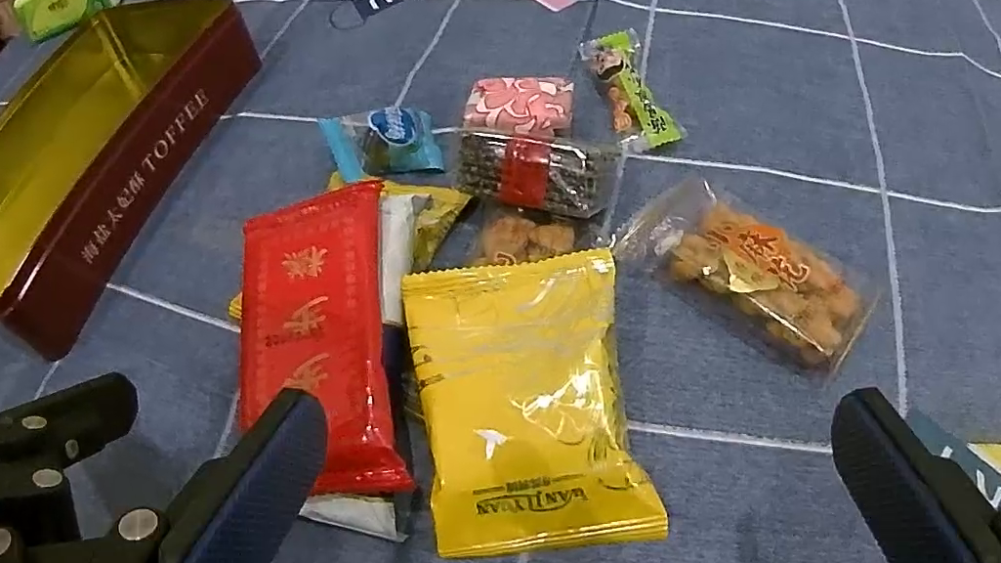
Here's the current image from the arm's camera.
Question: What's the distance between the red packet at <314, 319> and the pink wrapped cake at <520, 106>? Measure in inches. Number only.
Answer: 5.2

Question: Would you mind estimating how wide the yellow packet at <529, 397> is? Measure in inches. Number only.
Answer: 2.4

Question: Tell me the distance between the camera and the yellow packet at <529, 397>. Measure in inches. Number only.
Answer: 7.0

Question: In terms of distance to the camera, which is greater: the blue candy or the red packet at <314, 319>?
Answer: blue candy

